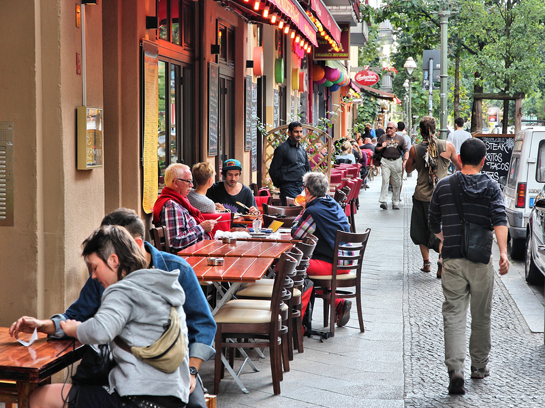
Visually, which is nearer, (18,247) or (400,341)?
(18,247)

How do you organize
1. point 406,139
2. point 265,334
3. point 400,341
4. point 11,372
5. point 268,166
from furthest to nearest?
point 406,139
point 268,166
point 400,341
point 265,334
point 11,372

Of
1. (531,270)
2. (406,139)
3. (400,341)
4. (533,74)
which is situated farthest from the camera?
(533,74)

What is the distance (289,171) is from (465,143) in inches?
234

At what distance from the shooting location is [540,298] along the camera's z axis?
8.10 metres

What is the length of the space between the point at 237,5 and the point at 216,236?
16.0ft

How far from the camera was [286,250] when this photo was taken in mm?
5925

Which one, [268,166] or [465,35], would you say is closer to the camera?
[268,166]

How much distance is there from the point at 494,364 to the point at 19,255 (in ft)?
12.7

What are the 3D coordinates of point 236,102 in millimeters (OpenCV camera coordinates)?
(-609, -1735, 11974)

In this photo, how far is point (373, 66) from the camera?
1584 inches

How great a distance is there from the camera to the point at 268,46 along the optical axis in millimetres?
14785

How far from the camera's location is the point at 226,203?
28.0 feet

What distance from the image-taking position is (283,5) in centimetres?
827

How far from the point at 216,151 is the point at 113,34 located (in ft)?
12.7

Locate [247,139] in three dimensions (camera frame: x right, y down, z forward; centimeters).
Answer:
(-45, -116, 1267)

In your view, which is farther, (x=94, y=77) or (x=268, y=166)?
(x=268, y=166)

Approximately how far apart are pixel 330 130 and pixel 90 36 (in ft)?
77.2

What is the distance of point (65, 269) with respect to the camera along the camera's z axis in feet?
16.8

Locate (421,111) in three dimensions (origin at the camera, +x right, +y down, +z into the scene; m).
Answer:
(9.71, -6.06, 45.61)

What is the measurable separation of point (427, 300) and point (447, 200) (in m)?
3.03

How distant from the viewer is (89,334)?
2880mm

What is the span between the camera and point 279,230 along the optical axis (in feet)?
24.6
